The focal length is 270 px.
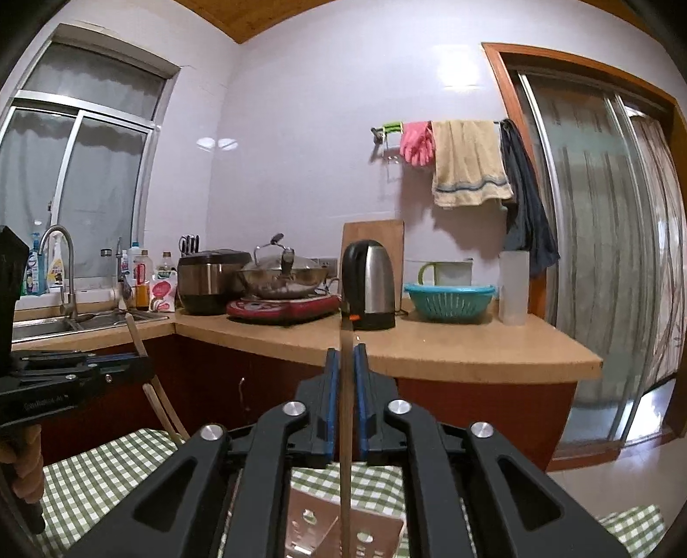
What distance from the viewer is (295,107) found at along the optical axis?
1.231 metres

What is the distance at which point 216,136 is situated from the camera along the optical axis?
1.500 m

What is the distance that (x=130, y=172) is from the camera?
1.131 m

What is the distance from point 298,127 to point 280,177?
11.37 inches

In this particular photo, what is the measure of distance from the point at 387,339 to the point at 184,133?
5.439ft

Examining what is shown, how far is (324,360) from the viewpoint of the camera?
0.515 m

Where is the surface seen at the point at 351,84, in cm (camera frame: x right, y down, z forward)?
(3.8, -99.1, 110.0)

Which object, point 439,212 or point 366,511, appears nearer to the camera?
point 366,511

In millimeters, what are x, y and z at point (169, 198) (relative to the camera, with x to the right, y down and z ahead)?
(-992, -467, 1243)

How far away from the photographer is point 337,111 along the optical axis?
113.2 centimetres

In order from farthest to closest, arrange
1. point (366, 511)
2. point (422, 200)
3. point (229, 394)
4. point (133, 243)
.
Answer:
point (133, 243)
point (422, 200)
point (229, 394)
point (366, 511)

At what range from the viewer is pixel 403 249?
39.22 inches

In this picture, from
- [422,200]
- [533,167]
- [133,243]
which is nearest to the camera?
[533,167]

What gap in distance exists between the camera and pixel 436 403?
0.441 metres

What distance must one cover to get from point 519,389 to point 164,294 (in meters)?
1.229

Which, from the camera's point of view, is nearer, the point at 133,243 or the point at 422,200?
the point at 422,200

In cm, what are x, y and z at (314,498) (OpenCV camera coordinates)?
(-2.7, 19.5, 17.8)

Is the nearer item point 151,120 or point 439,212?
point 439,212

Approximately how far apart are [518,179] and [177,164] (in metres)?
1.713

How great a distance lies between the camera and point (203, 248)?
149.5 centimetres

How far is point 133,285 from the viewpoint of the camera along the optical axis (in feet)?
3.090

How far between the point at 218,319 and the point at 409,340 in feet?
2.049

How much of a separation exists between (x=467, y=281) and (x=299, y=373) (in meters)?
0.565
